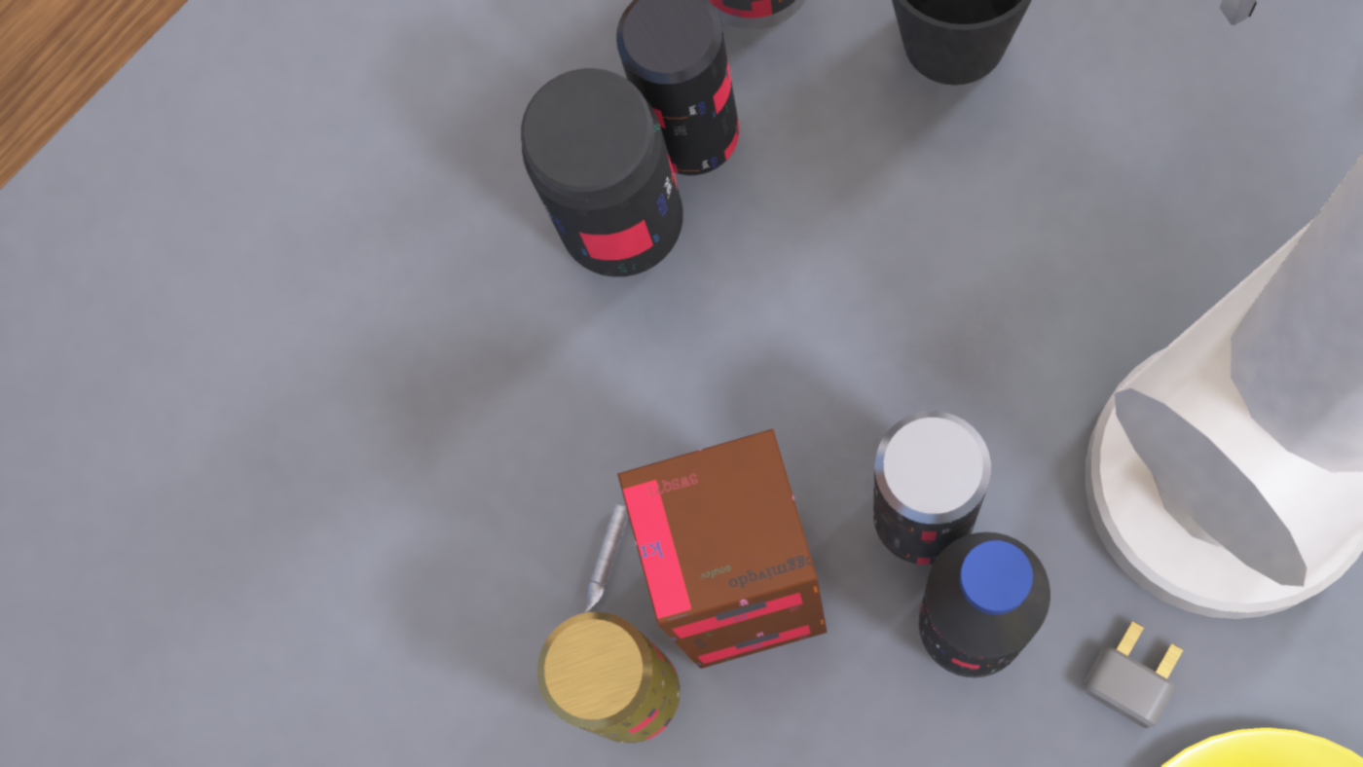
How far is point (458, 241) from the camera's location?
1.006 m

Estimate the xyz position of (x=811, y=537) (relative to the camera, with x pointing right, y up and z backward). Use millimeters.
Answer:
(69, -82, -945)

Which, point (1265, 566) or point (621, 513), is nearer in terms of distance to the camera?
point (1265, 566)

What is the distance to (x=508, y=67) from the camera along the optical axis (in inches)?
40.55

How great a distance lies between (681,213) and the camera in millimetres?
978

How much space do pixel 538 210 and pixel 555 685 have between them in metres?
0.310

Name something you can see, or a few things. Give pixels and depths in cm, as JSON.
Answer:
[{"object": "can", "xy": [929, 485], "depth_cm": 81.0}]

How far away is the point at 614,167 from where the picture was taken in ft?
2.829

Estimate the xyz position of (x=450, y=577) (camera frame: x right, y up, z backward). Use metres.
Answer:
(-0.125, -0.105, -0.959)

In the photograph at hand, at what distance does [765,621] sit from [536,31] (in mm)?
399

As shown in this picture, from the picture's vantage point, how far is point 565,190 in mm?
866

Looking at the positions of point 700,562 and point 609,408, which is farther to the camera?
point 609,408

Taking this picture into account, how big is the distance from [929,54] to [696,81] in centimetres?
15.0

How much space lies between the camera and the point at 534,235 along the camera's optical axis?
1003 mm

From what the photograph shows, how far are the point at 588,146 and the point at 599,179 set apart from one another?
18mm

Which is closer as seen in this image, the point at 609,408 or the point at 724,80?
the point at 724,80

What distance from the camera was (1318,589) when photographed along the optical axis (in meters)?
0.881

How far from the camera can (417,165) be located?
102.0 centimetres
